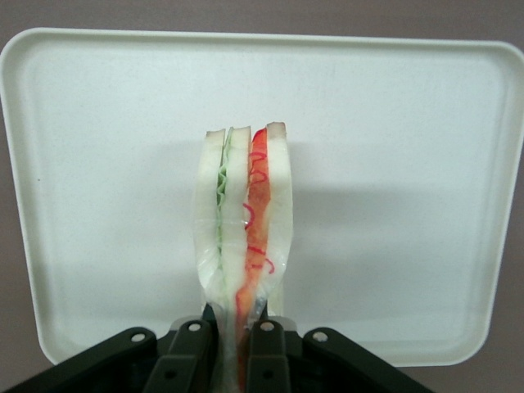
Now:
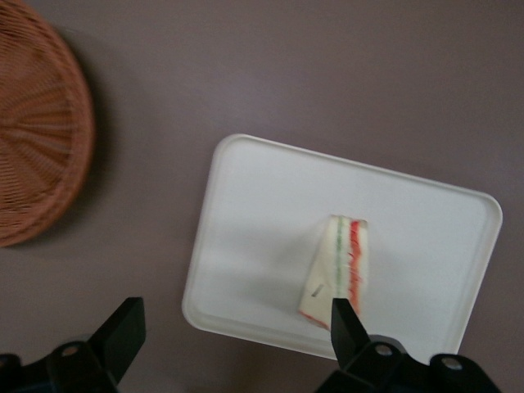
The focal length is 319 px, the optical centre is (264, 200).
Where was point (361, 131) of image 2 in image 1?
out of view
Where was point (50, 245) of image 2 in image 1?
out of view
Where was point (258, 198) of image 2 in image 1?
[105, 141]
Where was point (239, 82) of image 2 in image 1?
out of view
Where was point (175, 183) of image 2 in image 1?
out of view
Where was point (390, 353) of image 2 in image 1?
on the gripper
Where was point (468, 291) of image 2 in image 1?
[491, 218]
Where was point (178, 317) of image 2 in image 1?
[43, 361]
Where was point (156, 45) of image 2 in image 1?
out of view
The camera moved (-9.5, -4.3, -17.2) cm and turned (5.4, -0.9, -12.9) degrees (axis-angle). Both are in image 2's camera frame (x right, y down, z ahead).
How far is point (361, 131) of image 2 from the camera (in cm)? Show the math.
Match in image 1: out of view, so can't triangulate
Depth by eye ≈ 39.9 cm
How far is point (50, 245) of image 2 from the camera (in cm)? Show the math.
Match in image 1: out of view, so can't triangulate
Depth by eye ≈ 42.1 cm
